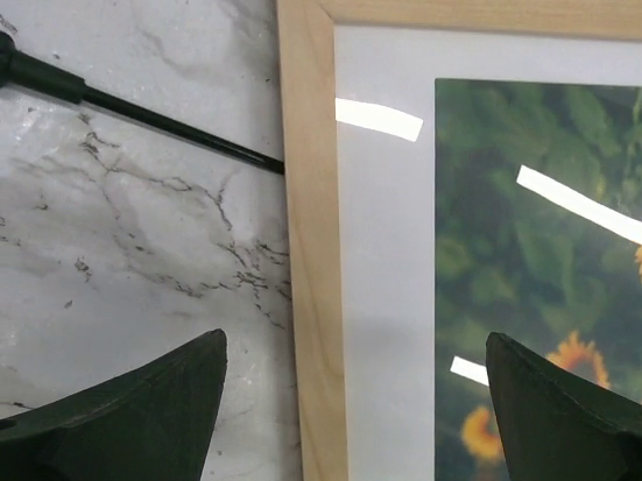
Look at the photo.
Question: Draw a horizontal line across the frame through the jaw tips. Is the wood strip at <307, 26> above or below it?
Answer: Above.

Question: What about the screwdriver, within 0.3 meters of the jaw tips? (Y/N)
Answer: Y.

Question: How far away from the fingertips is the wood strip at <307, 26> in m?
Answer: 0.132 meters.

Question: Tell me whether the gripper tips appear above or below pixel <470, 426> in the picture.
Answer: Above.

